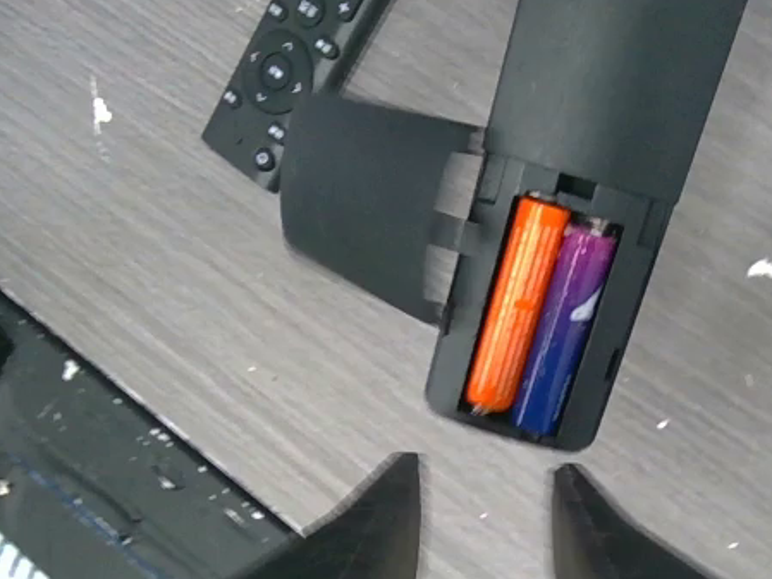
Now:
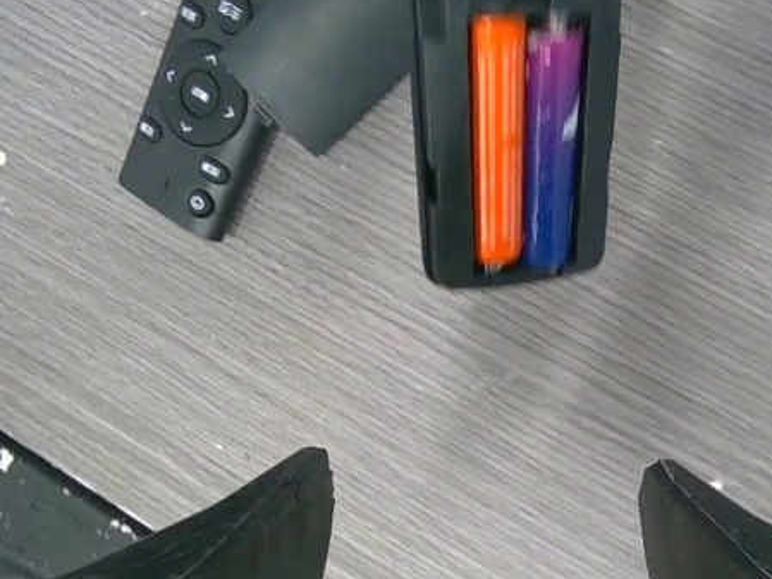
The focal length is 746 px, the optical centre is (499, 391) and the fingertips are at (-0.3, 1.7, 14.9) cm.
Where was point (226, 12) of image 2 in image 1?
[304, 11]
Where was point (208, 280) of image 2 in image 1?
[262, 227]
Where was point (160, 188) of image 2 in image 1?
[234, 145]
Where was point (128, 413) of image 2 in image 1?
[180, 335]
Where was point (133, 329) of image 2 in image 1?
[194, 264]
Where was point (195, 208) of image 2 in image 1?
[259, 163]
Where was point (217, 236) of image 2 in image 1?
[274, 187]
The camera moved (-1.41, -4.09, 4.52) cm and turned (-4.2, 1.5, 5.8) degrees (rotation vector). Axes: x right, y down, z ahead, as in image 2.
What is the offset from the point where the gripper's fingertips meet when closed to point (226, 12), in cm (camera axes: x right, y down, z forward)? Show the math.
Same point in image 1: (304, 11)
Lens distortion: small
Without the rotation = (304, 11) rotated by (4.2, -1.5, -5.8) degrees = (232, -40)
Disparity in y = -40 - 12 = -52 px
Pixels from centre = -40 - 391 = -431 px
Depth = (focal length · move down - pixels from centre · move ahead) / disparity = (746 · (-4.09) - (-431) · 4.52) / (-52) = (-3051.14 - (-1948.12)) / (-52) = -1103.02 / (-52) = 21.2 cm
Right of the camera ≈ -7.9 cm
Down from the camera ≈ -10.9 cm
From the fingertips = (right, down, depth) - fingertips = (-7.9, -10.9, 21.2) - (-0.3, 1.7, 14.9) = (-7.6, -12.6, 6.3) cm
Between the fingers? no
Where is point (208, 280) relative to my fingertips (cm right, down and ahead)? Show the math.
Same point in image 1: (262, 227)
Lens distortion: small
Without the rotation = (262, 227) rotated by (4.2, -1.5, -5.8) degrees = (217, 194)
Disparity in y = 194 - 280 = -86 px
Pixels from centre = 194 - 391 = -197 px
Depth = (focal length · move down - pixels from centre · move ahead) / disparity = (746 · (-4.09) - (-197) · 4.52) / (-86) = (-3051.14 - (-890.44)) / (-86) = -2160.7 / (-86) = 25.1 cm
Right of the camera = (x - centre x) · depth / focal length = (208 - 499) · 25.1 / 746 = -9.8 cm
Down from the camera = (y - centre y) · depth / focal length = (280 - 391) · 25.1 / 746 = -3.7 cm
From the fingertips = (right, down, depth) - fingertips = (-9.8, -3.7, 25.1) - (-0.3, 1.7, 14.9) = (-9.5, -5.4, 10.2) cm
Between the fingers? no
